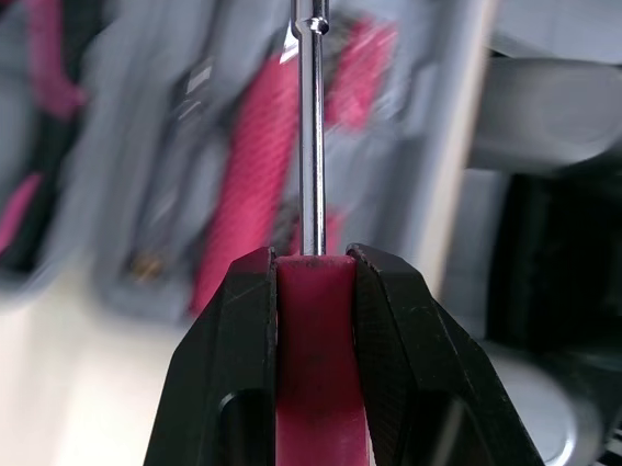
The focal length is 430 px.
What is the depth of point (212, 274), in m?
0.16
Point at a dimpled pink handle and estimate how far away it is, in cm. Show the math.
Pixel: (264, 135)
Endpoints: (223, 180), (281, 195)
Apparent size = √((281 − 223)² + (195 − 180)²) = 60 px
True size ≈ 2.3 cm
Distance from the camera = focal length × true size / apparent size = 430 × 2.3 / 60 = 16.5 cm
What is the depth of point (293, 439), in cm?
8.0
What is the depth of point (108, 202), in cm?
14.4
